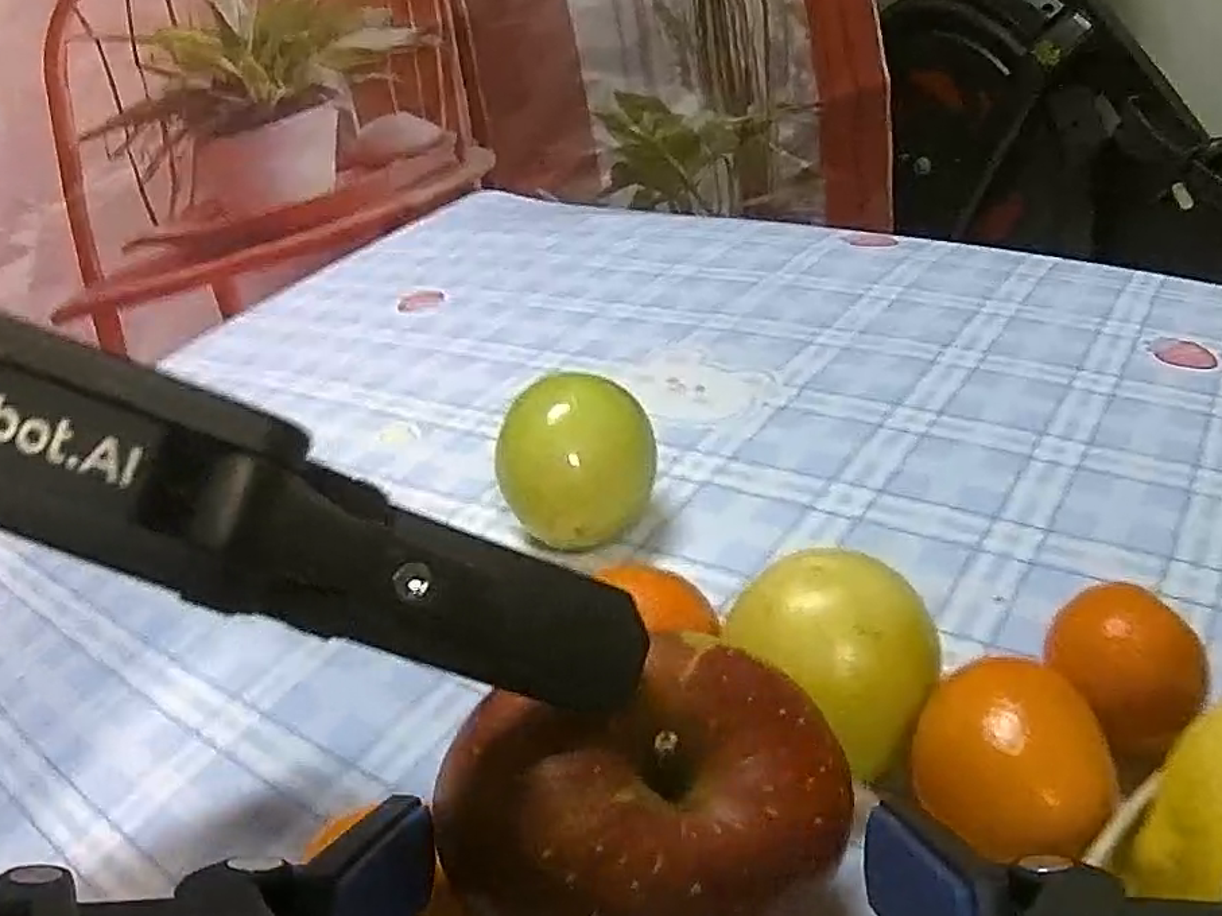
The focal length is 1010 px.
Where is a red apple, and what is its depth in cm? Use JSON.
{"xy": [639, 849], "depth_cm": 12.6}
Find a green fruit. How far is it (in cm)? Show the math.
Position in the image: (580, 449)
Opposite edges: (495, 462), (655, 462)
Size in pixels = 655 − 495 = 160 px
Actual size ≈ 4.3 cm
Distance = focal length × actual size / size in pixels = 1010 × 4.3 / 160 = 27.1 cm
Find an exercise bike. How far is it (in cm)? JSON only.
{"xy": [1036, 125], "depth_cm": 100.3}
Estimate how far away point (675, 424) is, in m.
0.329
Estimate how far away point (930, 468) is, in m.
0.285
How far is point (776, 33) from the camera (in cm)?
98.6
